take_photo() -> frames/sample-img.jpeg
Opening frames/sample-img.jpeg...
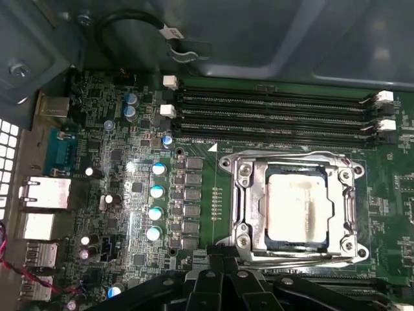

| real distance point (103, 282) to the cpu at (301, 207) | 13.7 cm. |
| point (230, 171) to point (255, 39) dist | 8.5 cm. |
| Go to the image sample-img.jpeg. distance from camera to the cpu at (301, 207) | 16.9 cm. |
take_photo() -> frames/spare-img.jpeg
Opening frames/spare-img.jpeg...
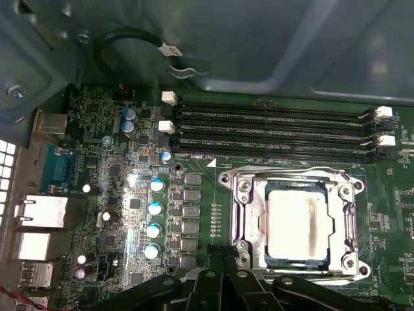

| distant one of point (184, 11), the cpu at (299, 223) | The cpu at (299, 223). |
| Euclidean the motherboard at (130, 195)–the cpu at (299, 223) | 11.4 cm. |
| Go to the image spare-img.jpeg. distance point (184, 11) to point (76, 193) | 12.9 cm. |
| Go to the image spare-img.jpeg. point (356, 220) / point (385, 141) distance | 5.8 cm. |
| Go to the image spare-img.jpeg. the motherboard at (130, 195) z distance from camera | 17.3 cm. |
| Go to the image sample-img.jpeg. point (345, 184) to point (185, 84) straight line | 13.3 cm. |
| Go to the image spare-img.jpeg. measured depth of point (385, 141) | 17.0 cm. |
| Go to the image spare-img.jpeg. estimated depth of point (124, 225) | 16.9 cm. |
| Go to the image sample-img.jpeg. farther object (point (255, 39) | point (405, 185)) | Point (405, 185). |
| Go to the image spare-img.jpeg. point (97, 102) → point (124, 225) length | 9.0 cm. |
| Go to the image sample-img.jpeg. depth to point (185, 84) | 18.7 cm. |
